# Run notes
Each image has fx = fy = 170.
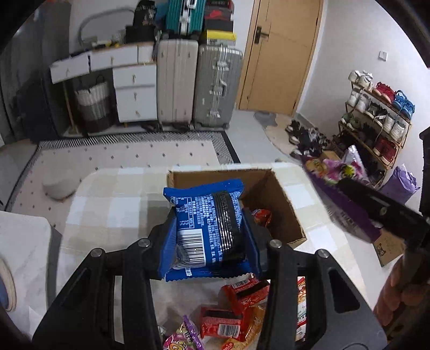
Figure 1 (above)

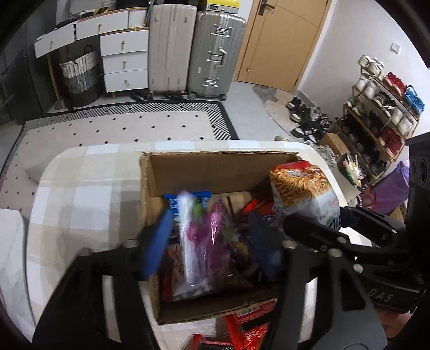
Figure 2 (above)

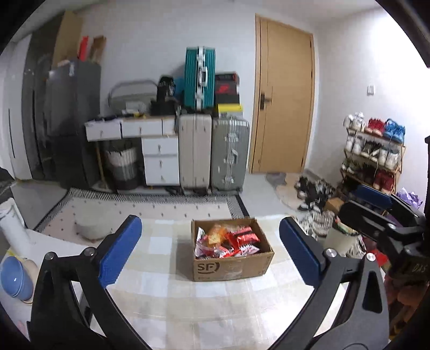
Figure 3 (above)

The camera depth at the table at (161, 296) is 381 mm.
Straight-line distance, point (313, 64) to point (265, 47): 1140 mm.
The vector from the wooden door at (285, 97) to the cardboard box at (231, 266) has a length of 2916 mm.
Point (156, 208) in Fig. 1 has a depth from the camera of 409 mm.
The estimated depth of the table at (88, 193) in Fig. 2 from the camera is 225 mm.
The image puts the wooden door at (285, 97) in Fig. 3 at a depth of 2537 mm.
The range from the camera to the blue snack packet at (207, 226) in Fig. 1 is 105 mm.
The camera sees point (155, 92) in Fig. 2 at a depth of 1474 mm.
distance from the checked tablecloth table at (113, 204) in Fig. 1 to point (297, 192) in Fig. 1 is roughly 560 mm
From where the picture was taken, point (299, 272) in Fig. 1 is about 63 mm away.
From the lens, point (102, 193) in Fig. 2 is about 234 mm away.
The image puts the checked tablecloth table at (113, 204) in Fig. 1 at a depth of 384 mm.
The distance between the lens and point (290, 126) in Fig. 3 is 2750 mm.
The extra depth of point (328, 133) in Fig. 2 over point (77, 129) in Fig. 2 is 381 mm.
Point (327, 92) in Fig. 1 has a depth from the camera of 2052 mm.
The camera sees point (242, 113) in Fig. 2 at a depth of 1594 mm.
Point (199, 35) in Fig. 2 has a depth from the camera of 1074 mm.
